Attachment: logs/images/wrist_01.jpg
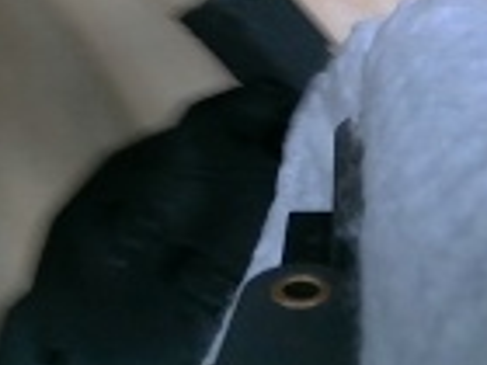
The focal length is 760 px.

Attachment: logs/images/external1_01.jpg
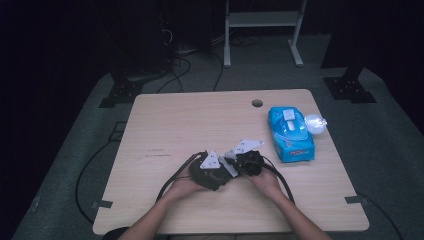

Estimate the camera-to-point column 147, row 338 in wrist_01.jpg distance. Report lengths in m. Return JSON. {"estimate_m": 0.103}
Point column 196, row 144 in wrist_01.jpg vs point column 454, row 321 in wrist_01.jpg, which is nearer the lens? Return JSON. {"estimate": "point column 454, row 321 in wrist_01.jpg"}
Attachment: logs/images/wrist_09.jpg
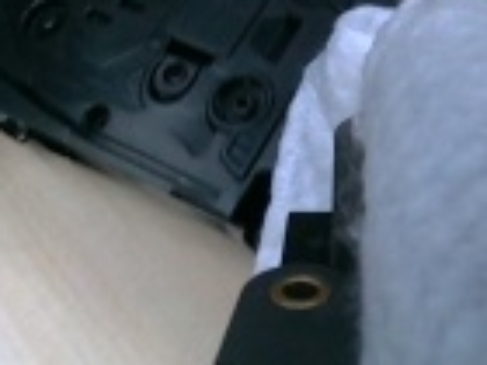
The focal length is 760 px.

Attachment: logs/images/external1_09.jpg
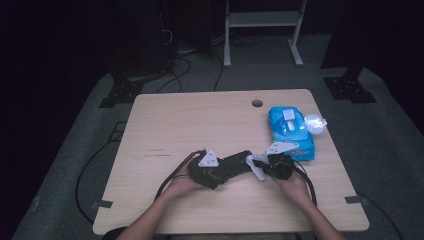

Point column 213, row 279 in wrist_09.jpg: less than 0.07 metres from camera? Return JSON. {"estimate": false}
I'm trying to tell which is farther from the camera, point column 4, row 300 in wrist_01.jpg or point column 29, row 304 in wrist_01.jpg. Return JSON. {"estimate": "point column 4, row 300 in wrist_01.jpg"}
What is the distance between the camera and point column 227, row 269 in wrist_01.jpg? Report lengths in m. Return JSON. {"estimate_m": 0.105}
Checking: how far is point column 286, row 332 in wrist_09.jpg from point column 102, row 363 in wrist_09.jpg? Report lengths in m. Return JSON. {"estimate_m": 0.081}
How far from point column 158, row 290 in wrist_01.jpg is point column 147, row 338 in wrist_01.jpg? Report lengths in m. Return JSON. {"estimate_m": 0.007}
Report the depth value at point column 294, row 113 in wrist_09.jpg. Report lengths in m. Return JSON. {"estimate_m": 0.115}
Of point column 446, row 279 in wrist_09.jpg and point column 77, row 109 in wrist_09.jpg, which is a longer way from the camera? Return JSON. {"estimate": "point column 77, row 109 in wrist_09.jpg"}
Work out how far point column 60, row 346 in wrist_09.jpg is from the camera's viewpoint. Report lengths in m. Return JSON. {"estimate_m": 0.146}
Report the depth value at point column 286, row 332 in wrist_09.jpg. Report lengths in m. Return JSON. {"estimate_m": 0.070}
